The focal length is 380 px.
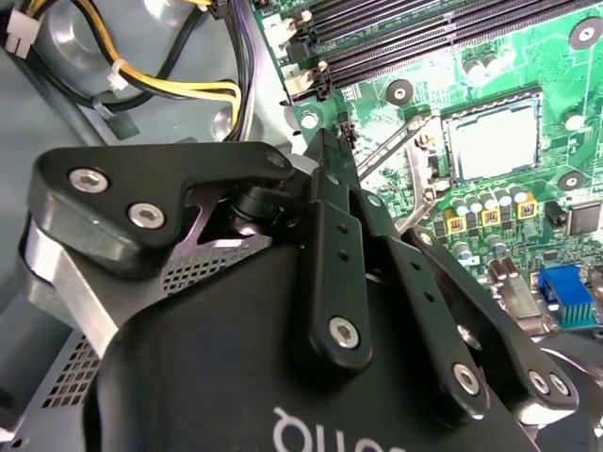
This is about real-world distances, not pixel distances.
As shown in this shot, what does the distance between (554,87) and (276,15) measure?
12.5 cm

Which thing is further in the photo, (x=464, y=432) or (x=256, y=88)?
(x=256, y=88)

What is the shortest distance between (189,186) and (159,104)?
12.3cm

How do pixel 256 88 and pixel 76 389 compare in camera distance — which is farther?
pixel 256 88

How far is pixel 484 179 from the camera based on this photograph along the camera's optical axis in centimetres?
19.2

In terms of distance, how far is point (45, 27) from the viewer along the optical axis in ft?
0.556

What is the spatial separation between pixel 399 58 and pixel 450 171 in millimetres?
66

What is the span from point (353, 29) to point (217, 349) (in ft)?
0.448

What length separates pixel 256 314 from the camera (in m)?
0.071

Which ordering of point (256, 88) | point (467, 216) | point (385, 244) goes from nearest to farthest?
point (385, 244)
point (256, 88)
point (467, 216)

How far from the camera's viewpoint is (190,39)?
170 mm

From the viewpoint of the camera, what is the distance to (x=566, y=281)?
227 millimetres

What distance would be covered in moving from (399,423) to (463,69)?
15.0cm

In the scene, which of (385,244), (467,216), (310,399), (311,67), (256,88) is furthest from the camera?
(467,216)

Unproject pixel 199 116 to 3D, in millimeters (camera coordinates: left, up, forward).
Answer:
(52, 56, 194)

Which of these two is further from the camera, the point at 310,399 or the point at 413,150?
the point at 413,150

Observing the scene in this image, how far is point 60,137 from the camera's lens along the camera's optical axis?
191 mm

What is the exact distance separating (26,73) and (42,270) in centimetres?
14.2

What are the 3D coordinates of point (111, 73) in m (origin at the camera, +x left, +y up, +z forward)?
(0.064, 0.051, 0.126)

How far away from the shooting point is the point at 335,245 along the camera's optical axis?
0.298ft

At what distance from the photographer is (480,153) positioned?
0.591 ft

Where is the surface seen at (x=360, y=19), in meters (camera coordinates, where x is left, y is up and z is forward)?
(-0.024, 0.081, 0.146)

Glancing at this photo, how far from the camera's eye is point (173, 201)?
0.081 metres
